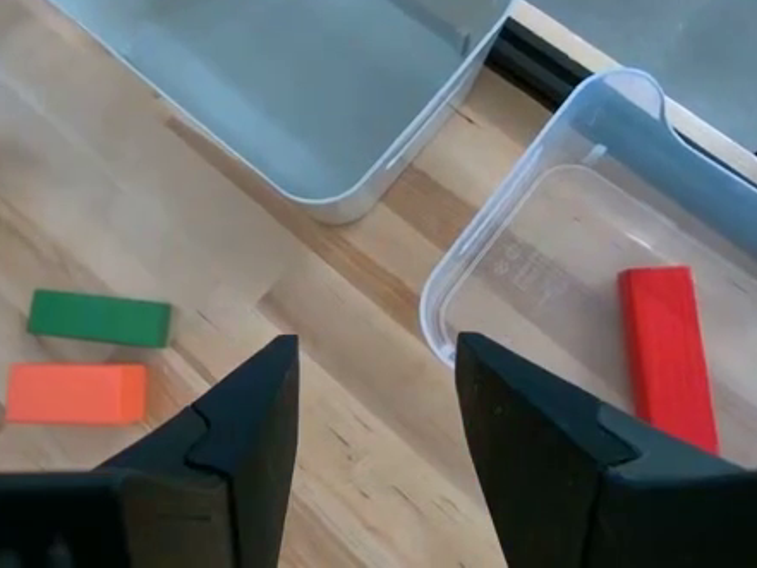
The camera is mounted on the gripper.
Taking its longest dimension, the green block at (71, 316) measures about 7.8 centimetres.
